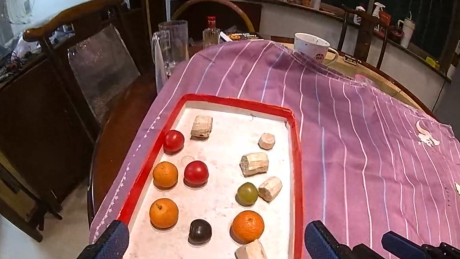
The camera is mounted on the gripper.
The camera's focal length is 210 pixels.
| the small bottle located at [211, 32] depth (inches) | 23.2 |
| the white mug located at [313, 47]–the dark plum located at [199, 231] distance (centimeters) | 50.4 |
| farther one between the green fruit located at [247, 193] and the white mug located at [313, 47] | white mug |
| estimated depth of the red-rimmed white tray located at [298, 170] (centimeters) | 27.0 |
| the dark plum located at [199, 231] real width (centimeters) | 2.6 |
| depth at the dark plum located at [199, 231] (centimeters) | 21.7 |
